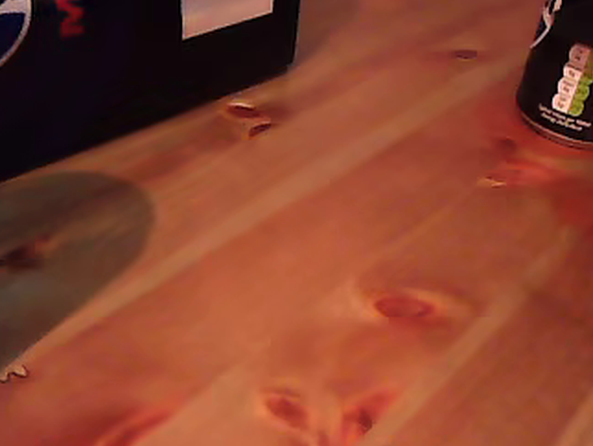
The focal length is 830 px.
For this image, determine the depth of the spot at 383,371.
27.0 centimetres
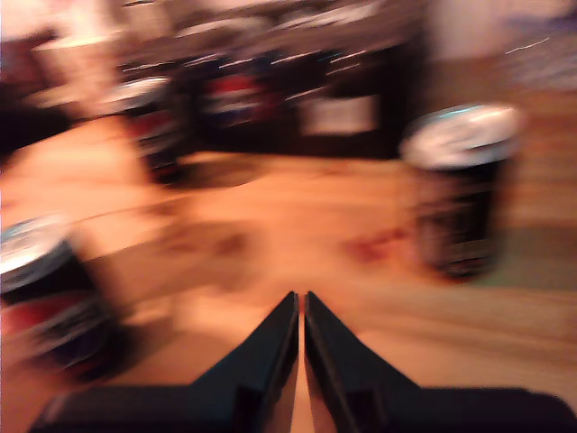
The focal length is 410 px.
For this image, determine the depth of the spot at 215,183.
48.2 centimetres
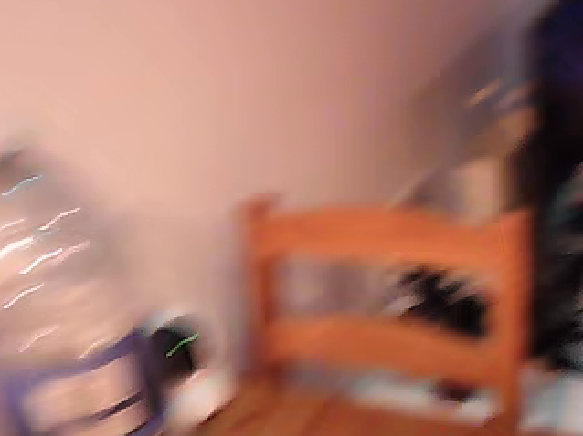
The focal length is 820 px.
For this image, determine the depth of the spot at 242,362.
108.0 centimetres
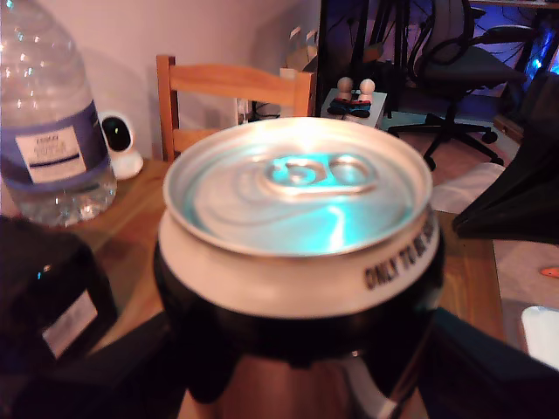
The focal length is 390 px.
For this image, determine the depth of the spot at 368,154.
9.2 centimetres
